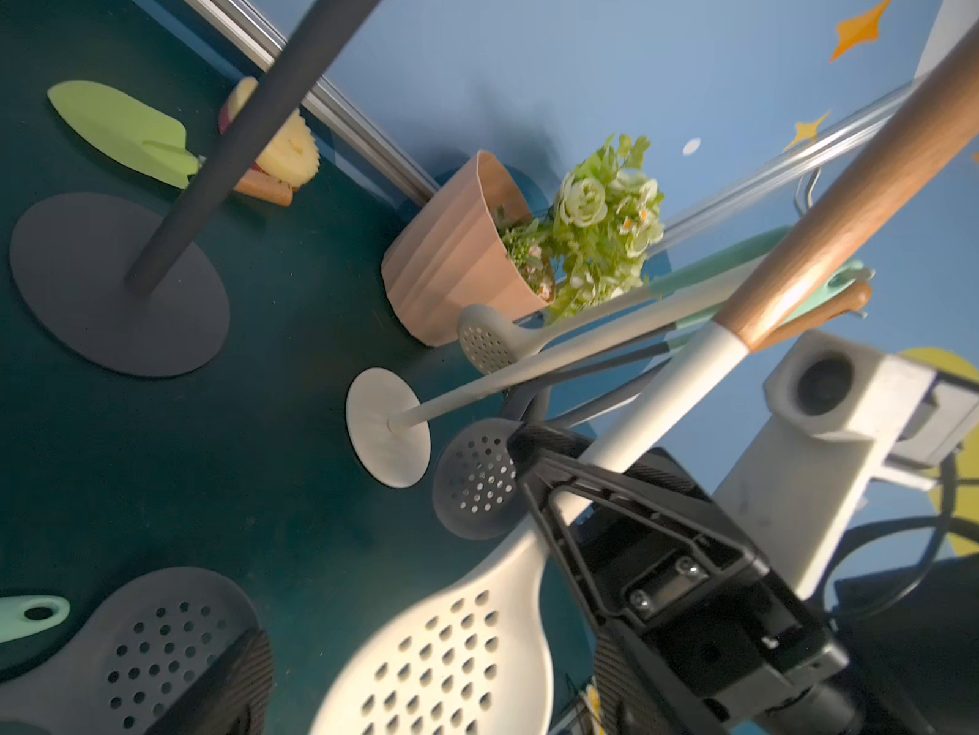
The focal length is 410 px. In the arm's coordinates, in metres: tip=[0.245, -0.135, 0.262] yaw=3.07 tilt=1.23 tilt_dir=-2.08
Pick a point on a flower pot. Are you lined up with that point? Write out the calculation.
Flower pot: pixel (445, 253)
Spot straight below the gripper: (95, 654)
Error right in the picture ≈ 0.182 m
Error up in the picture ≈ 0.385 m
Picture right, in the arm's axes = (cos(yaw), sin(yaw)) = (cos(3.07), sin(3.07)) = (-0.997, 0.072)
Picture up, in the arm's axes = (-sin(yaw), cos(yaw)) = (-0.072, -0.997)
Move = error right × picture right + error up × picture up = 0.182 × (-0.997, 0.072) + 0.385 × (-0.072, -0.997) = (-0.209, -0.371) m
Goal = tip + move = (0.245, -0.135) + (-0.209, -0.371) = (0.036, -0.506) m
Distance to move = √((-0.209)² + (-0.371)²) = 0.426 m
Lined up (within 0.02 m)? 0.426 ≥ 0.02, so no
